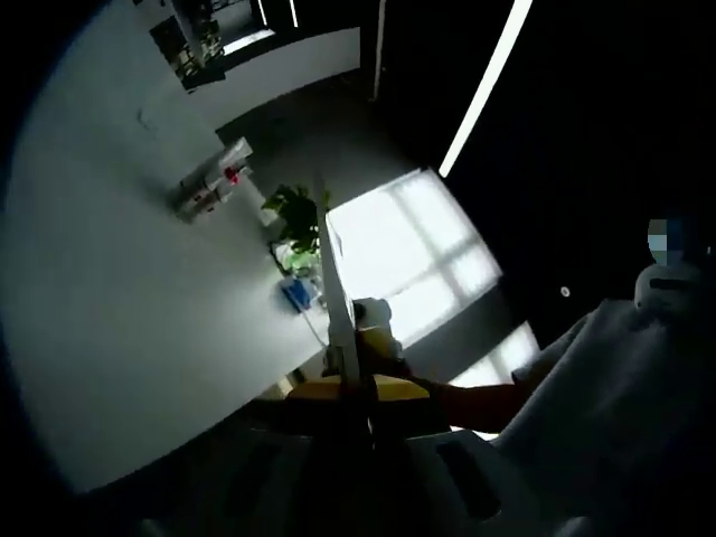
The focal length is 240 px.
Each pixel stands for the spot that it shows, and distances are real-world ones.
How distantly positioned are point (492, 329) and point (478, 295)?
0.462 metres

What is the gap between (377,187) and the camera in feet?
9.017

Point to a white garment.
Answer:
[621, 392]

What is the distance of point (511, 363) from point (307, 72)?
4488 mm

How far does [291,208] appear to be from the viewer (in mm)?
1105

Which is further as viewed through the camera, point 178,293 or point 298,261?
point 298,261

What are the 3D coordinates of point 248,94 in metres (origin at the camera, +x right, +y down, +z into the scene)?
(-1.355, -2.073, 2.022)

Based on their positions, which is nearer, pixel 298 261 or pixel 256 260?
pixel 256 260

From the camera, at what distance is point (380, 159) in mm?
2820

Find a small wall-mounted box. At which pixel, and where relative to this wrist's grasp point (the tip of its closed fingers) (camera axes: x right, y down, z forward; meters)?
[210, 185], offset (-0.276, -0.203, 0.228)

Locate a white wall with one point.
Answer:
(123, 280)

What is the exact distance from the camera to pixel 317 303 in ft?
4.781

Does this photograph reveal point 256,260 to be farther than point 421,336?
No

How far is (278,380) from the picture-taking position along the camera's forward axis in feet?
1.371

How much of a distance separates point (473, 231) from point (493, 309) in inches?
39.83

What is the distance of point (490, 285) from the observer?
8.593 feet

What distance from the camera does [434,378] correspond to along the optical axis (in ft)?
7.753

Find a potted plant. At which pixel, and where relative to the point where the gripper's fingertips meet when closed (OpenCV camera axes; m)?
[297, 218], offset (-0.317, -0.293, 0.988)

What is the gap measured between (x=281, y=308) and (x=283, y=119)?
3.208 meters

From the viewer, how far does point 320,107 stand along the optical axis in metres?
2.901

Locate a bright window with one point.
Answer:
(414,252)

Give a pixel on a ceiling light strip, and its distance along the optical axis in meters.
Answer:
(487,84), 1.167 meters

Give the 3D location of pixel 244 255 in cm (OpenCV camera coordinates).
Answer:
(-35.2, -3.8, 64.6)
